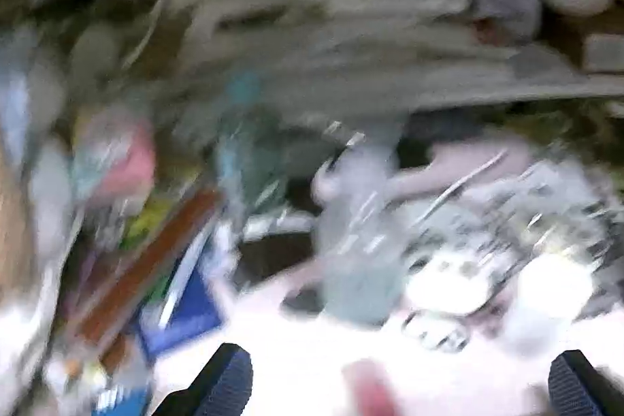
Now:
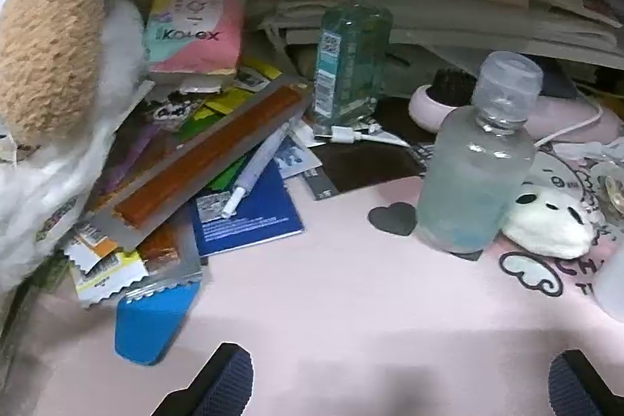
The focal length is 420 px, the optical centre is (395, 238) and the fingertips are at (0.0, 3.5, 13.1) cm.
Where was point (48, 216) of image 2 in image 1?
[23, 351]
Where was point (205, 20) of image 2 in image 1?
[118, 148]
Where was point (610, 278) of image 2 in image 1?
[510, 324]
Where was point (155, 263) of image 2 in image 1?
[115, 370]
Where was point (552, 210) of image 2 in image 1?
[445, 271]
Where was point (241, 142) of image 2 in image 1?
[167, 254]
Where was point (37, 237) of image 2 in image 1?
[18, 369]
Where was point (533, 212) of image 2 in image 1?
[425, 277]
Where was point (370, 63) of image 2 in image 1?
[272, 151]
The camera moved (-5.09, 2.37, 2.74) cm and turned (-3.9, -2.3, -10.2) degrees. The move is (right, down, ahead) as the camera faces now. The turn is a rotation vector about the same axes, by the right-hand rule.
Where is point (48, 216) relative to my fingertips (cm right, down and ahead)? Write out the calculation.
Same point in image 1: (23, 351)
Lens distortion: too large to triangulate
Depth by eye ≈ 12.7 cm
Right of the camera ≈ -14.1 cm
Down from the camera ≈ -0.9 cm
From the fingertips = (right, down, depth) - fingertips = (-14.1, -0.9, 12.7) - (0.0, 3.5, 13.1) = (-14.1, -4.4, -0.4) cm
Between the fingers? no
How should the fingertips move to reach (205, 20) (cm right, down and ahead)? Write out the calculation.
Same point in image 1: (118, 148)
Lens distortion: too large to triangulate
Depth by eye ≈ 22.5 cm
Right of the camera ≈ -12.3 cm
Down from the camera ≈ -14.2 cm
From the fingertips = (right, down, depth) - fingertips = (-12.3, -14.2, 22.5) - (0.0, 3.5, 13.1) = (-12.3, -17.7, 9.4) cm
Between the fingers? no
